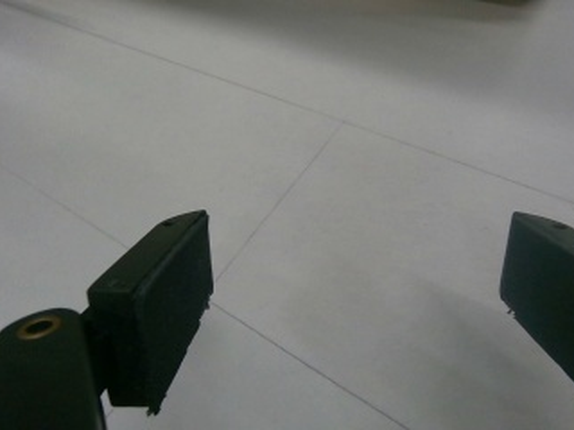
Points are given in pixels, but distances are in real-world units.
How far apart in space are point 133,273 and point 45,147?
15.1 centimetres

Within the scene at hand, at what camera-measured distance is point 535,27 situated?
0.185 meters

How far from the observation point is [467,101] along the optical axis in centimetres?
16.4

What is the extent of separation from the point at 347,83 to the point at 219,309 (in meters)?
0.118

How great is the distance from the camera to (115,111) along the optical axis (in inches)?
7.73

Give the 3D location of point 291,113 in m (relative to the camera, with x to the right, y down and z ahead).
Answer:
(0.002, -0.046, 0.176)

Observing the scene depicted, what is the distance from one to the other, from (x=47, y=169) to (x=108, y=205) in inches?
1.64

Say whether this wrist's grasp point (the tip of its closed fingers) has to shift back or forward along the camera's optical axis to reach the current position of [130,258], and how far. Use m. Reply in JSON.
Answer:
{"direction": "back", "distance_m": 0.034}

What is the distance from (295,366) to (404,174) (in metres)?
0.081

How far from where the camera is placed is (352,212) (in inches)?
5.58

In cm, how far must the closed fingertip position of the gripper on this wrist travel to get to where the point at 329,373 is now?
4.0

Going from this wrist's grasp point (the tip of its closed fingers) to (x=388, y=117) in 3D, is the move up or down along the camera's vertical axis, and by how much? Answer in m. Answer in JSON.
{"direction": "up", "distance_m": 0.049}

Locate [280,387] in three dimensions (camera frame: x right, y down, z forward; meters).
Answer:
(-0.002, 0.050, 0.112)

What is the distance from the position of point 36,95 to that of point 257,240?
0.157 m

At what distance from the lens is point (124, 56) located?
0.732 feet

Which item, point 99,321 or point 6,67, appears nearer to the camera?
point 99,321

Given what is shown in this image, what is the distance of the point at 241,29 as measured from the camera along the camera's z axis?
0.221m

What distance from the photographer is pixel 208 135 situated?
0.177 metres

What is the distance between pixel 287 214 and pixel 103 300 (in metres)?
0.086

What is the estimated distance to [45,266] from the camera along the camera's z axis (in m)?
0.151

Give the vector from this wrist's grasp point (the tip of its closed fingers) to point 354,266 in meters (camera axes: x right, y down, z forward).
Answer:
(0.004, 0.011, 0.019)

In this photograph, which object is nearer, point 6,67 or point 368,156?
point 368,156

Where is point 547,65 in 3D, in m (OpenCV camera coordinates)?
(0.120, -0.069, 0.169)

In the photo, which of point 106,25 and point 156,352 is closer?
point 156,352

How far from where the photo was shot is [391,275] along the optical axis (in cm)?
12.6

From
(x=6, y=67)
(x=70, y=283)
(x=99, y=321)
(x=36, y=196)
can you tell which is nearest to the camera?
(x=99, y=321)

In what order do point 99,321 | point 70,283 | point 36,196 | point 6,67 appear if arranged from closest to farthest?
point 99,321 → point 70,283 → point 36,196 → point 6,67
